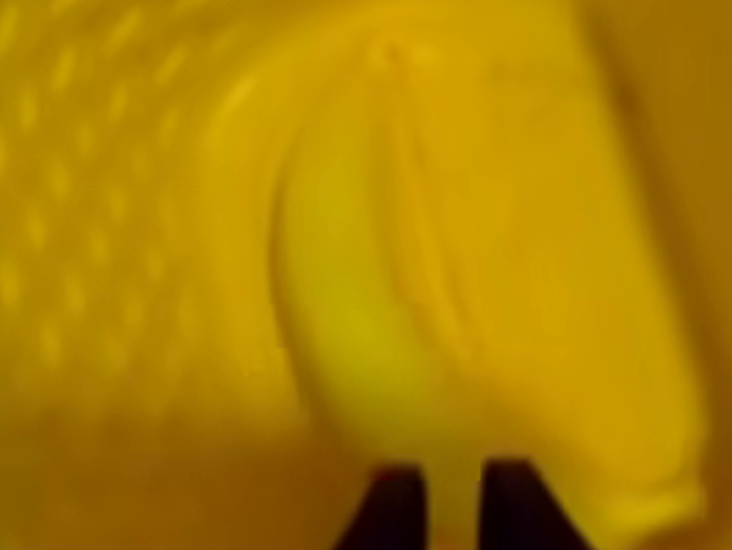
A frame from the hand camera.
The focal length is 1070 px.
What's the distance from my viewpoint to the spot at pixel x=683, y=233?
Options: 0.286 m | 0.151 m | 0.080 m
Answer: 0.286 m
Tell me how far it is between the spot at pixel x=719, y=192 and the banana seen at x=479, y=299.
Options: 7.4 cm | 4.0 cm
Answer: 7.4 cm
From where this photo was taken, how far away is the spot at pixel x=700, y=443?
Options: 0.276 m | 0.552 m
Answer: 0.276 m
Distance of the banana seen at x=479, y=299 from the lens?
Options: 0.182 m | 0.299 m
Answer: 0.299 m
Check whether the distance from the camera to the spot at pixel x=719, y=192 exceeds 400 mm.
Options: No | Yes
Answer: No
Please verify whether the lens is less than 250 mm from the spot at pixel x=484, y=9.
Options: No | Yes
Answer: No
